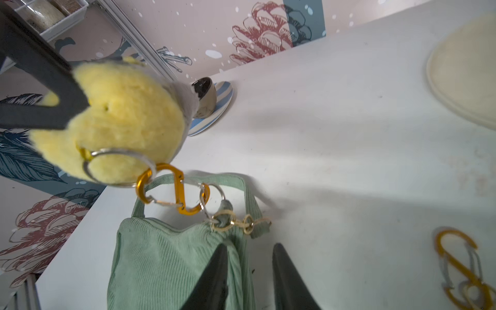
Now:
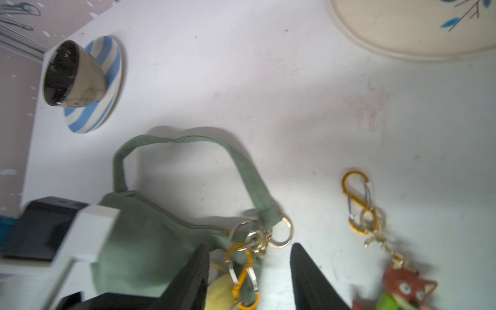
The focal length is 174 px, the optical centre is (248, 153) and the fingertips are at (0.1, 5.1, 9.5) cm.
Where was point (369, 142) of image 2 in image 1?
[477, 207]
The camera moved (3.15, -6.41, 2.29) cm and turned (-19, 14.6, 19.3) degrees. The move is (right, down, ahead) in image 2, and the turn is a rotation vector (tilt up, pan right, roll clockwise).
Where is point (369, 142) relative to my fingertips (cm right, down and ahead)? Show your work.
Match in image 1: (477, 207)
Lens distortion: small, but non-square pixels can throw off triangulation
Estimated depth ~ 16.6 cm
Right of the camera = (x - centre x) * depth / focal length = (369 - 248) * 16.6 / 174 = 11.5 cm
Down from the camera = (y - centre y) * depth / focal length = (142 - 153) * 16.6 / 174 = -1.0 cm
From the fingertips = (right, down, depth) - fingertips = (11.5, -1.0, 16.6) - (0.1, 5.1, 9.5) = (11.4, -6.1, 7.1) cm
Between the fingers? no
